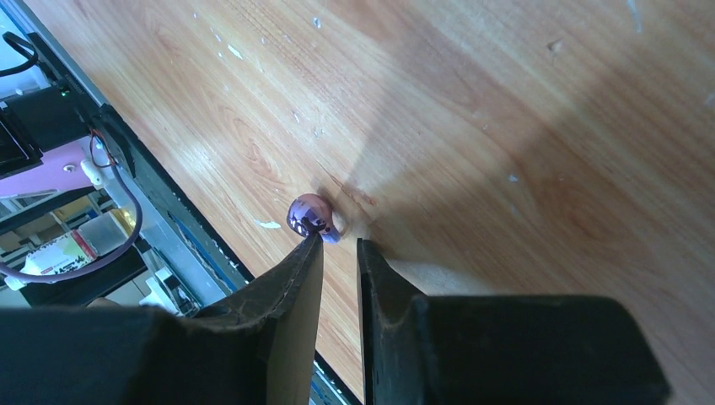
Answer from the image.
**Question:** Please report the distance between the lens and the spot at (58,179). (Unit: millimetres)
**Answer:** Approximately 730 millimetres

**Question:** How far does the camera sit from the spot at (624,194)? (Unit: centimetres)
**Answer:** Approximately 7.1 centimetres

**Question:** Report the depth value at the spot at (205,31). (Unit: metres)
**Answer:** Approximately 0.151 metres

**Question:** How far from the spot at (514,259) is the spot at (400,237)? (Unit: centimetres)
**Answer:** Approximately 4.2 centimetres

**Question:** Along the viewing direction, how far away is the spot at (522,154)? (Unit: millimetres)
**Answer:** Approximately 82 millimetres

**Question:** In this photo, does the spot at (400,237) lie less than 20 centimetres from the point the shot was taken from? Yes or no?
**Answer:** Yes

